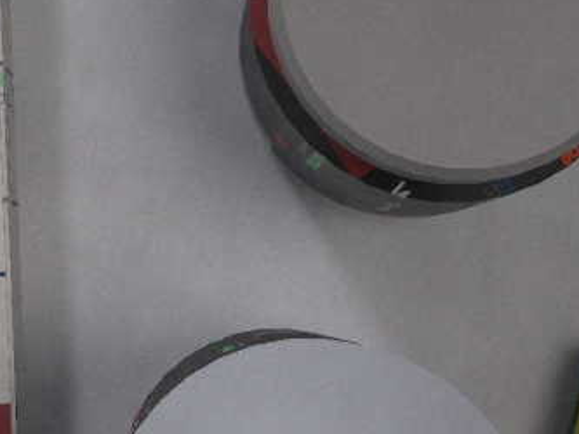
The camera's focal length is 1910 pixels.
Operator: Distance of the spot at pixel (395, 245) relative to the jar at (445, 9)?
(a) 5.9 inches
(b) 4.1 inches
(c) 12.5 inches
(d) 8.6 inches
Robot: (b)
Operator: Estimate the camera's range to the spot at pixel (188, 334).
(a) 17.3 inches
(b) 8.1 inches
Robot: (a)
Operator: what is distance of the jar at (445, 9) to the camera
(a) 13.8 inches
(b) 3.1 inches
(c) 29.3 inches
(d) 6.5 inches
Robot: (a)
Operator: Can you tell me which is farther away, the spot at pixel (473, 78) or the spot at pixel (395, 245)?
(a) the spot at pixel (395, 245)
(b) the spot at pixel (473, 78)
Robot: (a)
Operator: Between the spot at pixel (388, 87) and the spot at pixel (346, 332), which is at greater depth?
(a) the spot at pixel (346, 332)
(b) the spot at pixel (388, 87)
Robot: (a)
